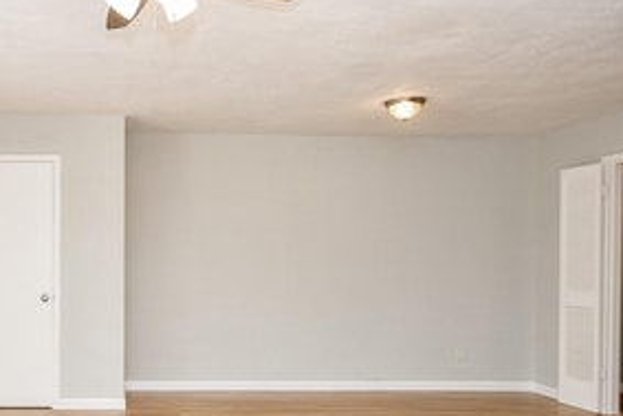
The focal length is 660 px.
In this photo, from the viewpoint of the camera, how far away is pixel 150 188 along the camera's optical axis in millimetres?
6093

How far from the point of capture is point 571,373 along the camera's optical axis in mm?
6367

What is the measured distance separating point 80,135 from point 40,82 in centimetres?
106

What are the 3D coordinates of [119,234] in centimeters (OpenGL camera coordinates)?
(-157, -21, -524)

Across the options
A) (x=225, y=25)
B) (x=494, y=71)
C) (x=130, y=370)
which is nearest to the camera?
(x=225, y=25)

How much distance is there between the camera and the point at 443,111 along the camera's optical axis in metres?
5.67

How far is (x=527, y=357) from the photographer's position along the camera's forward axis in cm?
696

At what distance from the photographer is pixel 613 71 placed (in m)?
4.75

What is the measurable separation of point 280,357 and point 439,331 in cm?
155

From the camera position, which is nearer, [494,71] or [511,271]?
[494,71]

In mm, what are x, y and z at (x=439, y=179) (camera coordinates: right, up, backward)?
(1142, 252, -6841)

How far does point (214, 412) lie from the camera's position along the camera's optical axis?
5.30 metres

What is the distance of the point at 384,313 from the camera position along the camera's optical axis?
6631 millimetres

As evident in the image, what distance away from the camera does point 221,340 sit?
620 cm

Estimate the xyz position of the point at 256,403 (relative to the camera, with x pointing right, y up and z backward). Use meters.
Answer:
(-0.49, -1.71, -5.72)

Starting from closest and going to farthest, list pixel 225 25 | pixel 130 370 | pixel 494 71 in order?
pixel 225 25, pixel 494 71, pixel 130 370

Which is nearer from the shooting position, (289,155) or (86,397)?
(86,397)

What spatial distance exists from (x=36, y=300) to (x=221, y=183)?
2.07m

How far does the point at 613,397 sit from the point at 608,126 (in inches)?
86.4

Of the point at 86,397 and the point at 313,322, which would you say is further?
the point at 313,322

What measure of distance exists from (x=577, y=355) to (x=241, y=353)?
9.43 ft

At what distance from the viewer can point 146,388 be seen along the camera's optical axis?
596cm

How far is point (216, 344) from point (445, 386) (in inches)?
88.2
